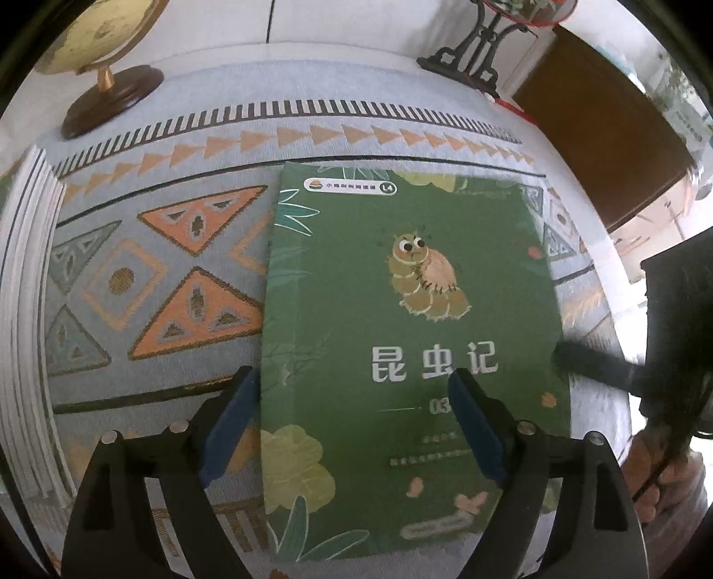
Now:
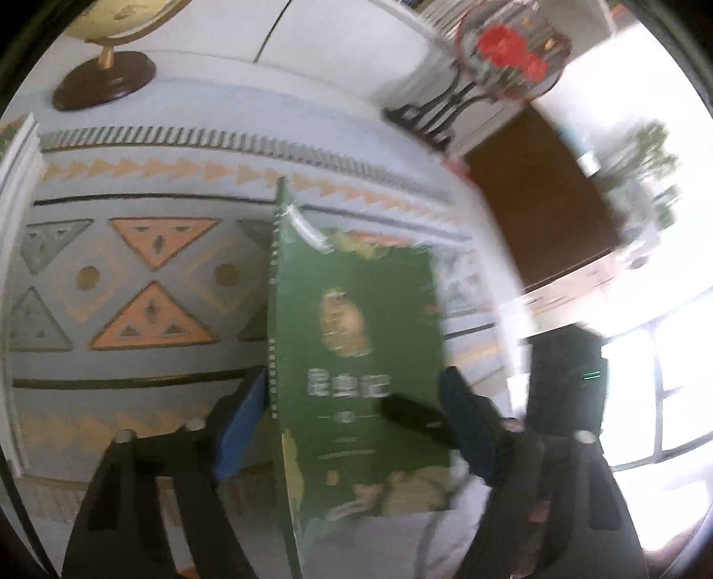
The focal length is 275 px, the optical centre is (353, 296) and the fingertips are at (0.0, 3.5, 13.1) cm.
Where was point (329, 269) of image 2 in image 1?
[403, 216]
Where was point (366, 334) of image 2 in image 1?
[457, 288]
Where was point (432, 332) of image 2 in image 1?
[541, 278]
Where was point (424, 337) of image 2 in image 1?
[533, 285]
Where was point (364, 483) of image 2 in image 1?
[469, 493]
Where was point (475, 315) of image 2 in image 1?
[574, 257]
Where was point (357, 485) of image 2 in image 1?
[458, 496]
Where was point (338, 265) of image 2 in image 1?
[419, 211]
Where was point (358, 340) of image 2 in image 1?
[448, 297]
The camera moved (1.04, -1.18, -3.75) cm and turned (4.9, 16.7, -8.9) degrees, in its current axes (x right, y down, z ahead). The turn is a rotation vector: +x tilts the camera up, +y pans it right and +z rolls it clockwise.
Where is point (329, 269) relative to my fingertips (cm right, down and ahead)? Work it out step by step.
In image 1: (403, 216)
Lens distortion: too large to triangulate
Depth ≈ 20.1 cm
Right of the camera = (x - centre x) × depth / focal length = (329 - 353) × 20.1 / 275 = -1.8 cm
Down from the camera = (y - centre y) × depth / focal length = (269 - 296) × 20.1 / 275 = -2.0 cm
Offset = (right, down, depth) - fingertips = (-1.8, -2.0, 20.1) - (0.0, 3.5, 13.1) = (-1.8, -5.5, 7.0) cm
Between the fingers? no
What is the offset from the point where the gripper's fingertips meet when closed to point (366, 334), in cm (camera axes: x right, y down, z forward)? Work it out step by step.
In image 1: (457, 288)
Lens distortion: too large to triangulate
Depth ≈ 19.6 cm
Right of the camera = (x - centre x) × depth / focal length = (366 - 353) × 19.6 / 275 = 0.9 cm
Down from the camera = (y - centre y) × depth / focal length = (334 - 296) × 19.6 / 275 = 2.7 cm
Offset = (right, down, depth) - fingertips = (0.9, 2.7, 19.6) - (0.0, 3.5, 13.1) = (0.9, -0.8, 6.5) cm
Between the fingers? no
